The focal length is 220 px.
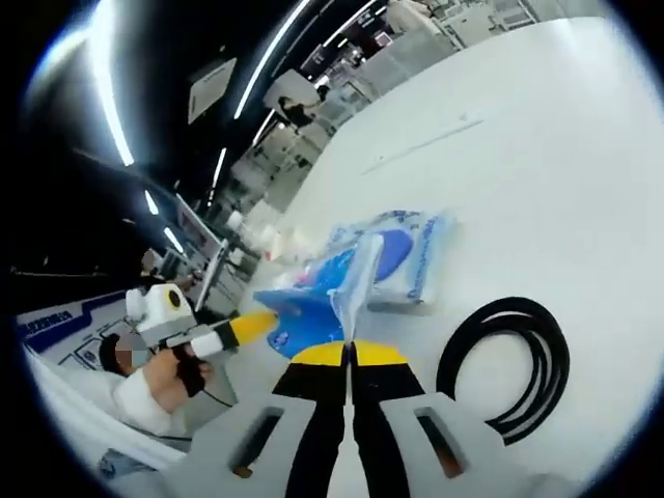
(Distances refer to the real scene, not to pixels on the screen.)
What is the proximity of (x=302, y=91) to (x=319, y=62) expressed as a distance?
0.849 meters

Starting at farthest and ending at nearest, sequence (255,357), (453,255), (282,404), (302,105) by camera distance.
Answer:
(302,105), (255,357), (453,255), (282,404)

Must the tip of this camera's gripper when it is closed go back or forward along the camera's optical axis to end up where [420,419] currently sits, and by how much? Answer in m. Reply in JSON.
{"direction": "back", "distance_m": 0.079}

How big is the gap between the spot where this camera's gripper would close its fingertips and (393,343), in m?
0.088

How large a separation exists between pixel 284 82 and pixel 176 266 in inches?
174.33

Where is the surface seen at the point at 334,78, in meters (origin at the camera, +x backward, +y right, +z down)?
(-2.864, -0.150, -2.713)

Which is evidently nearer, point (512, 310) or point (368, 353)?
point (368, 353)

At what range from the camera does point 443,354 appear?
147 mm

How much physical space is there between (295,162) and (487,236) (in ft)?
16.053

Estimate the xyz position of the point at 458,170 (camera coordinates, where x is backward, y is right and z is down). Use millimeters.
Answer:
(-250, 151, -96)

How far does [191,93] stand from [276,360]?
3.369m

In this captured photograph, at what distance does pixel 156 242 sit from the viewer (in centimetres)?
335.6

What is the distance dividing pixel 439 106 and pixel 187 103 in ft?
11.449

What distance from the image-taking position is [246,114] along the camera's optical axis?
3.893 m

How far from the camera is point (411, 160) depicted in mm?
352

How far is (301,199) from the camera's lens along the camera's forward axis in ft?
2.559

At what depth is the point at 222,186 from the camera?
4.528 m

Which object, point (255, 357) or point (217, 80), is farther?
point (217, 80)

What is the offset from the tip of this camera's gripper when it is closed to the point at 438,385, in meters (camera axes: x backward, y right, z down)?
(-0.006, 0.063, 0.057)

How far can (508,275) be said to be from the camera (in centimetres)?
14.2

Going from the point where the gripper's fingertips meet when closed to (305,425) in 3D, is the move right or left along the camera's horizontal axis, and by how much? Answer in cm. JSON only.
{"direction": "left", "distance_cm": 2.2}

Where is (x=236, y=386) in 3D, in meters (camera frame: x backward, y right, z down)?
(-0.395, -0.258, 0.344)

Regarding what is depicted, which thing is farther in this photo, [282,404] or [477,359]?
[477,359]

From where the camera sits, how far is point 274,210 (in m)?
2.201

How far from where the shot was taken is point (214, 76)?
2052 mm

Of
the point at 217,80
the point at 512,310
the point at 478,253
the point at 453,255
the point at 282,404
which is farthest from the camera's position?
the point at 217,80

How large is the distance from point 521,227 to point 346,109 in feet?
10.150
